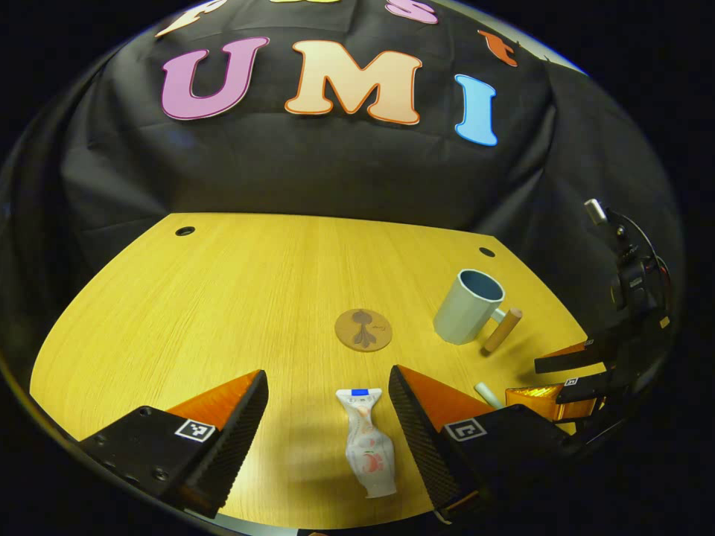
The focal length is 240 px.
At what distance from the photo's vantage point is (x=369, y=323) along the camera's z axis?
0.35 metres

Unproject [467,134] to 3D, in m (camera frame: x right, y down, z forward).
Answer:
(0.352, -0.462, 0.569)

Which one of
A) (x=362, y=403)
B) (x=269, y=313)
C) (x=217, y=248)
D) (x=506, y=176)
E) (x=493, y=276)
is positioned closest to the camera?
(x=362, y=403)

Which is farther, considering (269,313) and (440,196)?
(440,196)

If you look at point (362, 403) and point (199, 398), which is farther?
point (362, 403)

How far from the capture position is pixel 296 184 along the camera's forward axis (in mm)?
603

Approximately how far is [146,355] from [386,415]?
32.4 cm

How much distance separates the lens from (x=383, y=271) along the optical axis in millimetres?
485

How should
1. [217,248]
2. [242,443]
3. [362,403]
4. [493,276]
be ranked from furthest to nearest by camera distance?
[493,276], [217,248], [362,403], [242,443]

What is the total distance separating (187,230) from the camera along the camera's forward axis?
497mm

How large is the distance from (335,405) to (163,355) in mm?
236

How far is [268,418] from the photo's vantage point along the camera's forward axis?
7.69 inches

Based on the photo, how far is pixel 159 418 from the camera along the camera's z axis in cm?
5.0

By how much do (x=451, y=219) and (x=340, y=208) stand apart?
374 millimetres

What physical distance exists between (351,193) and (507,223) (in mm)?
585

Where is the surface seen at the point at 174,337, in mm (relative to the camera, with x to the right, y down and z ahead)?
(-251, 110, 247)

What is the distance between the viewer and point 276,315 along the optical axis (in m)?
0.33

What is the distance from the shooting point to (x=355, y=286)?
0.43 m

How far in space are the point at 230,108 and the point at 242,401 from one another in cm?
67.6

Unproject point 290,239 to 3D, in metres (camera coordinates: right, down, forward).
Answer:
(-0.157, -0.077, 0.538)

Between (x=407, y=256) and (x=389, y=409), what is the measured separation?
399 mm

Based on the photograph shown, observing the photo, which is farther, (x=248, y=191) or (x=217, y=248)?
(x=248, y=191)

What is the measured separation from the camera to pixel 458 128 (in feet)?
1.83
